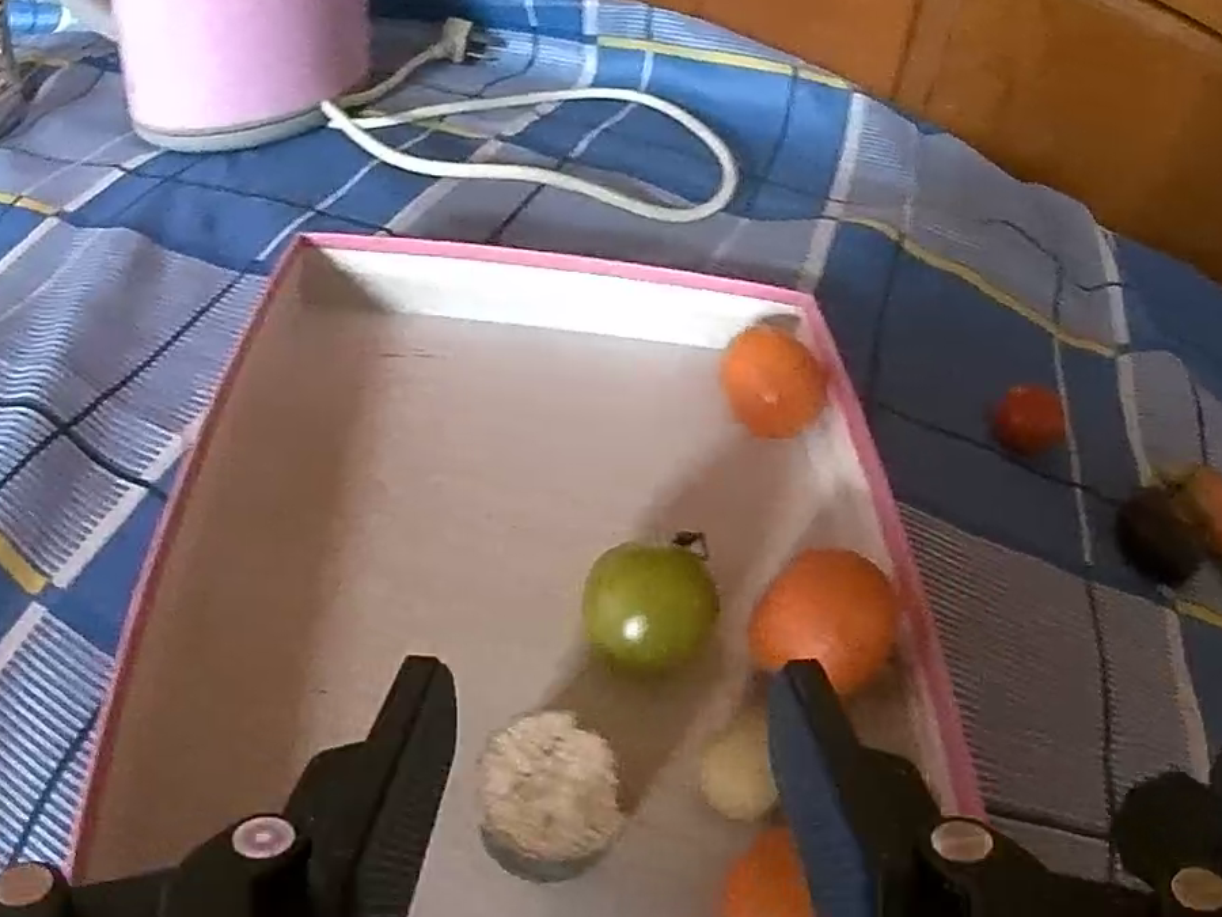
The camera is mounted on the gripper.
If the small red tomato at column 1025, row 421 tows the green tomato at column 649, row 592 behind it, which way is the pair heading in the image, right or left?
right

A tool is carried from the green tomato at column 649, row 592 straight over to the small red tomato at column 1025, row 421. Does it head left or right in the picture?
right

